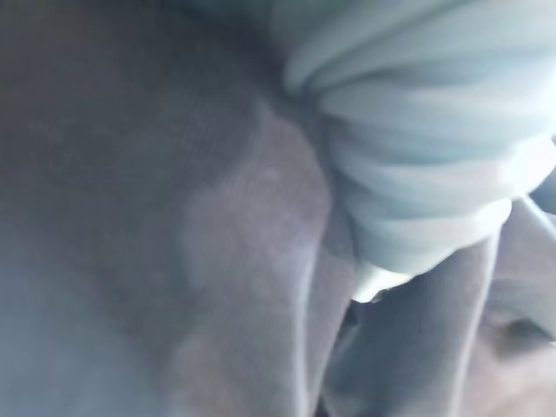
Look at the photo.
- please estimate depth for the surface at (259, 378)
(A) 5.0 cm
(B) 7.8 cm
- B
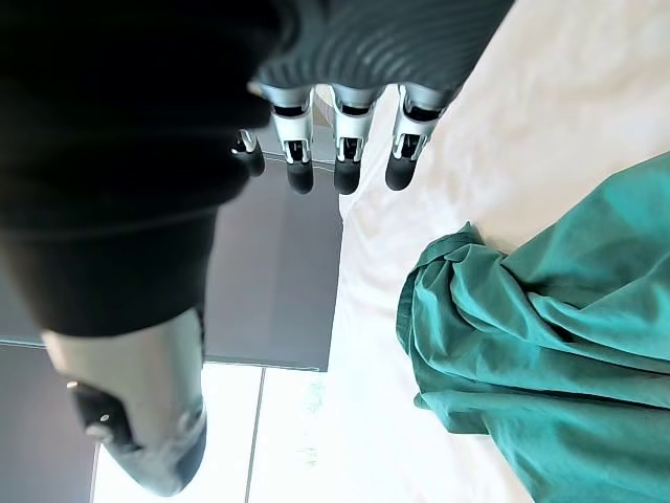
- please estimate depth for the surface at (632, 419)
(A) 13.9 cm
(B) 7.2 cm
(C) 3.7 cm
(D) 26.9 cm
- A
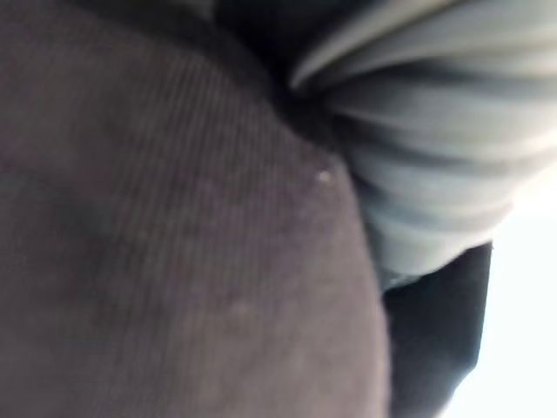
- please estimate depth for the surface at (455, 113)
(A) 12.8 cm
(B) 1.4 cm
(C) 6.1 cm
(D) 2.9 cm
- C
